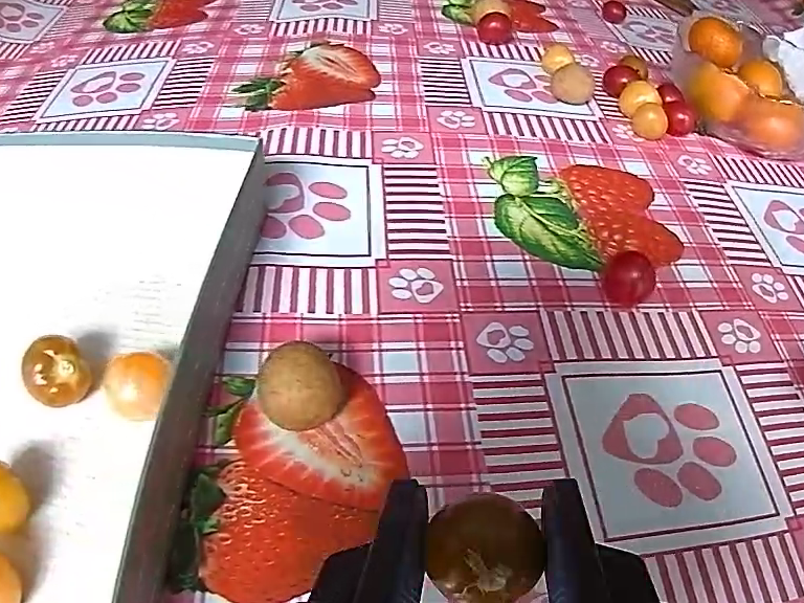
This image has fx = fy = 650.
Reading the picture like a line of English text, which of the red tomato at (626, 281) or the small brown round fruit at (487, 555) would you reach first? the small brown round fruit
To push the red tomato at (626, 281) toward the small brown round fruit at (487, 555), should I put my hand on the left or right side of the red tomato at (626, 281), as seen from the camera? right
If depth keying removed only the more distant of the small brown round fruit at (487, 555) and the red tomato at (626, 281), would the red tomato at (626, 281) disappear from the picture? yes
